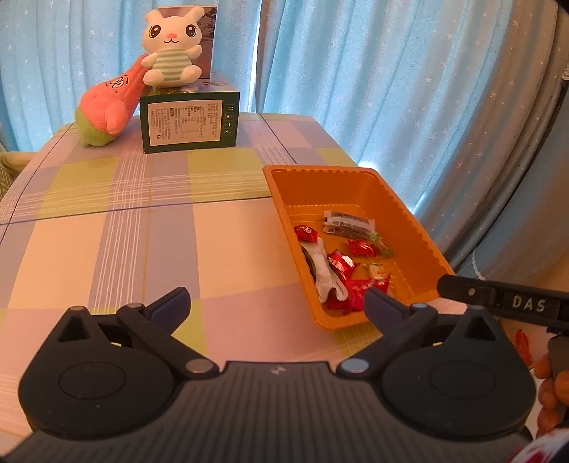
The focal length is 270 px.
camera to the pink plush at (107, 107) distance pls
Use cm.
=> 44.5 cm
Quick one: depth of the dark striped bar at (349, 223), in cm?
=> 40.3 cm
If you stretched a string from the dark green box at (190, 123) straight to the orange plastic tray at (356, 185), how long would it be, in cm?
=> 34.4 cm
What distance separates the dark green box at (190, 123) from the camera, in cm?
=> 49.0 cm
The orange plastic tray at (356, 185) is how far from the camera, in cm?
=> 45.9 cm
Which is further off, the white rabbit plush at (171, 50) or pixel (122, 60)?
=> Pixel (122, 60)
